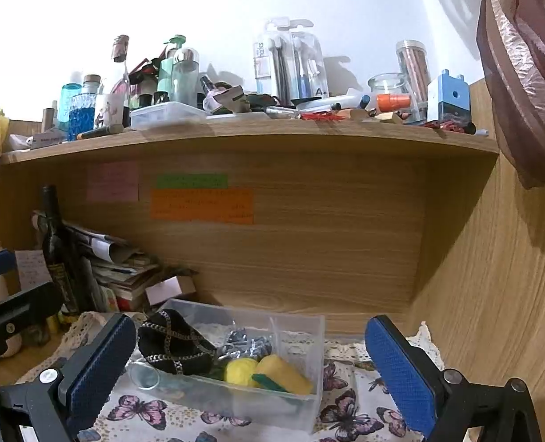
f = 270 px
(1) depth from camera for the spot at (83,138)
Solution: Around 28.1 centimeters.
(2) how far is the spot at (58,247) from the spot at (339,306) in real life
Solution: Around 52.2 centimeters.
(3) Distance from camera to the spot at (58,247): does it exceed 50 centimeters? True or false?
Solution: False.
